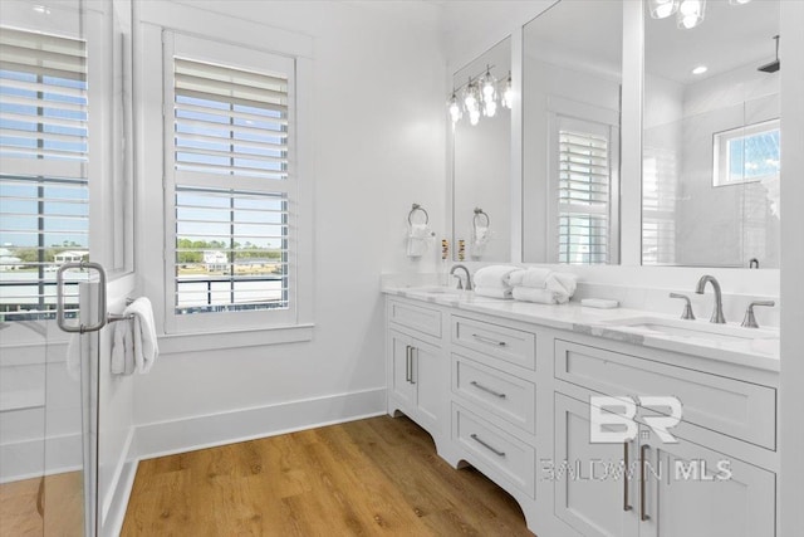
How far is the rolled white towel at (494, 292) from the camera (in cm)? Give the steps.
Edges: (474, 291), (511, 294)
Actual span ≈ 19.6 cm
Apparent span = sqrt((511 - 474)^2 + (294 - 291)^2) = 37 px
Focal length ≈ 430 px
Distance from the camera = focal length * actual span / apparent span = 430 * 19.6 / 37 = 227.8 cm
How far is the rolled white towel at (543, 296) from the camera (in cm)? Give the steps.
Edges: (511, 293), (569, 299)
Actual span ≈ 27.5 cm
Apparent span = sqrt((569 - 511)^2 + (299 - 293)^2) = 58 px
Distance from the camera = focal length * actual span / apparent span = 430 * 27.5 / 58 = 203.9 cm
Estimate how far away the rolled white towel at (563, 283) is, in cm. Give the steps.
Edges: (547, 277), (576, 288)
Actual span ≈ 14.8 cm
Apparent span = sqrt((576 - 547)^2 + (288 - 277)^2) = 31 px
Distance from the camera = focal length * actual span / apparent span = 430 * 14.8 / 31 = 205.3 cm
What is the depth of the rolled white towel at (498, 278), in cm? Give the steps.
Edges: (474, 272), (519, 269)
Actual span ≈ 23.7 cm
Apparent span = sqrt((519 - 474)^2 + (272 - 269)^2) = 45 px
Distance from the camera = focal length * actual span / apparent span = 430 * 23.7 / 45 = 226.5 cm
